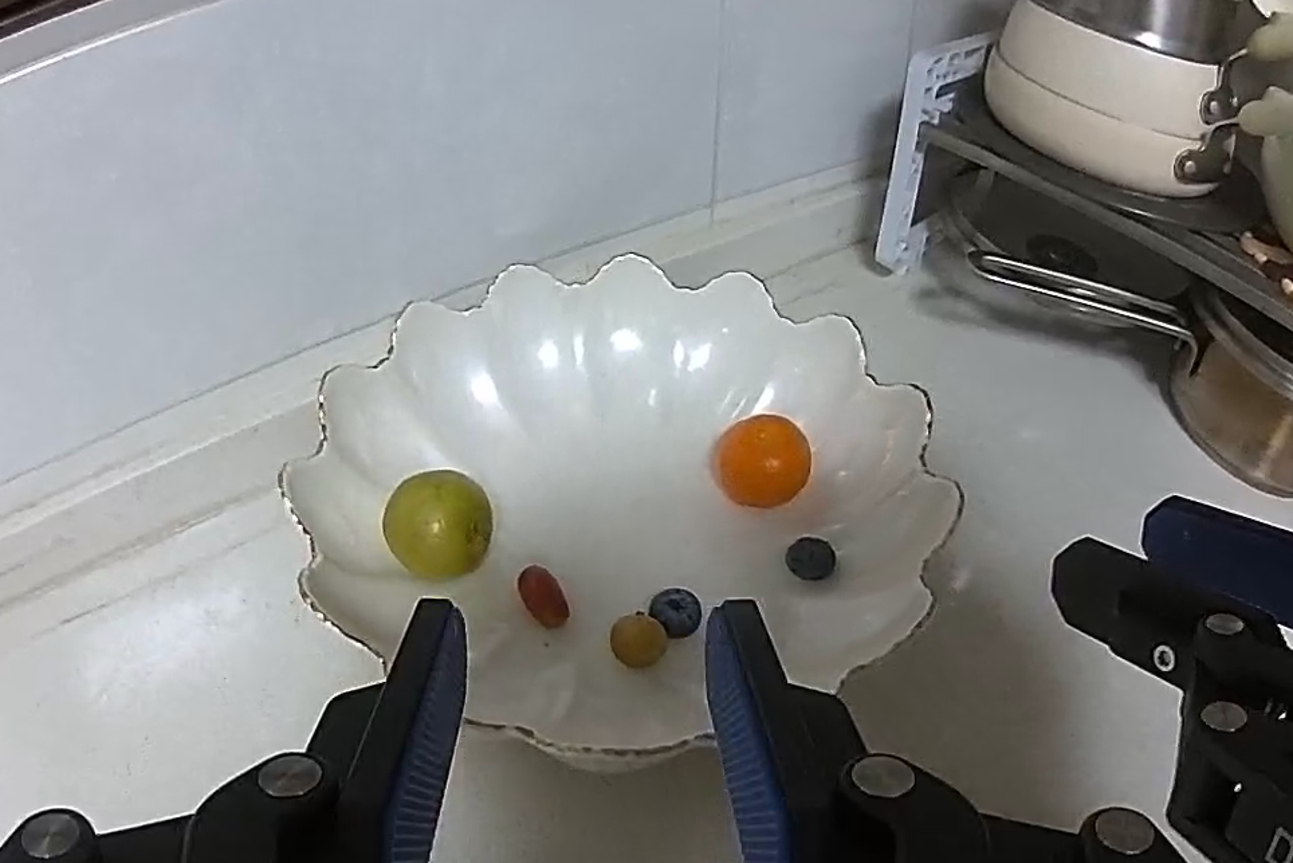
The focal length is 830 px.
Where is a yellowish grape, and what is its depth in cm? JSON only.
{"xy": [636, 639], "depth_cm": 32.2}
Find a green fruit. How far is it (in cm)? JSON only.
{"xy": [435, 525], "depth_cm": 33.9}
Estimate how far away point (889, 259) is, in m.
0.535
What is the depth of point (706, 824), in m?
0.284
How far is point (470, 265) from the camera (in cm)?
43.6
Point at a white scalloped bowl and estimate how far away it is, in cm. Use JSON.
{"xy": [596, 334], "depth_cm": 44.5}
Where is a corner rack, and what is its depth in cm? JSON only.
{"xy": [1199, 200], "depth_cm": 38.3}
